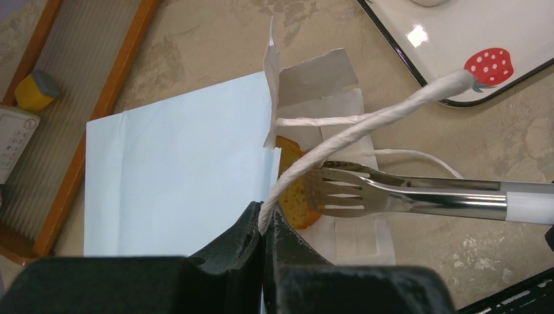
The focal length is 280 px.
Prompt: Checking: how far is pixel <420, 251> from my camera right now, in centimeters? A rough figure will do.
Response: 30 cm or so.

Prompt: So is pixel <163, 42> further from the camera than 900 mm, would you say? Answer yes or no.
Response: No.

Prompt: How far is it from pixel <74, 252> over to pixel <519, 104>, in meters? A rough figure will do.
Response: About 0.59 m apart.

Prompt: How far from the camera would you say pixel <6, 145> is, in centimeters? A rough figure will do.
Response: Close to 39 cm.

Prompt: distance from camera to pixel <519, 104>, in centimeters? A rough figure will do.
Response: The camera is 30 cm from pixel <519, 104>.

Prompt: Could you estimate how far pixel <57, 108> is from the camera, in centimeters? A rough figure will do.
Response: Roughly 43 cm.

